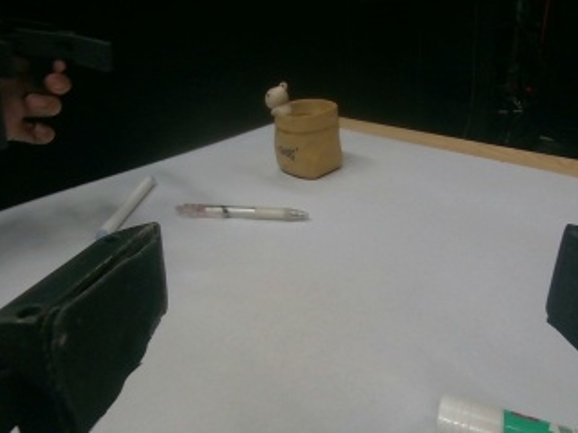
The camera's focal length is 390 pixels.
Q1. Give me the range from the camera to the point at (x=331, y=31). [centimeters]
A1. About 142.4 centimeters from the camera.

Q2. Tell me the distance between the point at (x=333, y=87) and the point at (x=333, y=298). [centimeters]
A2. I'd say 135.3 centimeters.

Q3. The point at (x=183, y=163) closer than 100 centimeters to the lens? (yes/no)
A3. Yes

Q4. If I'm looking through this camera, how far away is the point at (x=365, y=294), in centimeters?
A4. The point at (x=365, y=294) sits about 27.3 centimeters away.

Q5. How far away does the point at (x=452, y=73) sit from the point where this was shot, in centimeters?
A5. Approximately 147.3 centimeters.

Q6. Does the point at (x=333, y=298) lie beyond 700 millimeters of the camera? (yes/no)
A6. No

